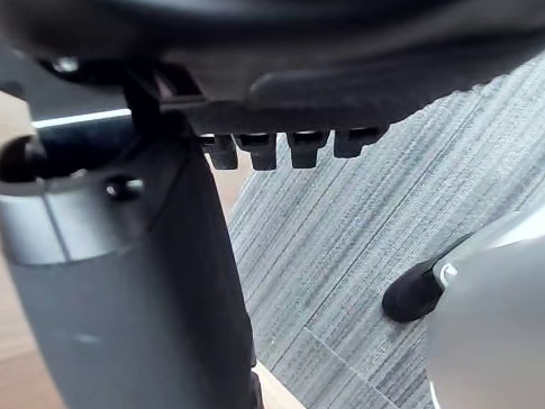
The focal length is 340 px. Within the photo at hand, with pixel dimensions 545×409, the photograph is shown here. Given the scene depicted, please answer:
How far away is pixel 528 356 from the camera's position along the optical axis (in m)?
0.129

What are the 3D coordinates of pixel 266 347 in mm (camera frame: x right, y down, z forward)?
(-10, 264, 613)

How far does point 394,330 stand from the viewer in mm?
549

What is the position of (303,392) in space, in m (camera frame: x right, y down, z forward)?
(0.055, 0.330, 0.583)

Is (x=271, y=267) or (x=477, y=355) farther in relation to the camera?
(x=271, y=267)

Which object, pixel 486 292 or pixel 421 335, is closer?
pixel 486 292

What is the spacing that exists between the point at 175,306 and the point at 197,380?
0.052ft

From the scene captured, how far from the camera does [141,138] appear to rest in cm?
5.3

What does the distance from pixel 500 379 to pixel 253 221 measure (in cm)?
52.6

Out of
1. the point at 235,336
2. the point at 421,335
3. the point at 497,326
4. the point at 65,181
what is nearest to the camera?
the point at 65,181

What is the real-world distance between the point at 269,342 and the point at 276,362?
0.038 metres

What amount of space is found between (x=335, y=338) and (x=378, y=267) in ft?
0.468

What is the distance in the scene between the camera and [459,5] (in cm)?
4.4

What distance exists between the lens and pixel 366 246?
0.574 meters

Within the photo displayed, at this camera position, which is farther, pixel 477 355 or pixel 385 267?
pixel 385 267

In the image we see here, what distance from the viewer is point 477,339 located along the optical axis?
158 mm

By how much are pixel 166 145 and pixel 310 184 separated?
22.21 inches

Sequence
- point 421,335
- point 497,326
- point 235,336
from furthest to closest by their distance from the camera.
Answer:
1. point 421,335
2. point 497,326
3. point 235,336

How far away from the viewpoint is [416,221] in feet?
1.813

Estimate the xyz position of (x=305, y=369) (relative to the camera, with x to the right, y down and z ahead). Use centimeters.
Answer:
(5.7, 29.0, 58.8)

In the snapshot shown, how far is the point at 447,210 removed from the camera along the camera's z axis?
54.0cm

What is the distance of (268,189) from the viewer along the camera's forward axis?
0.640 metres

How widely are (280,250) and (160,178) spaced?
22.71 inches
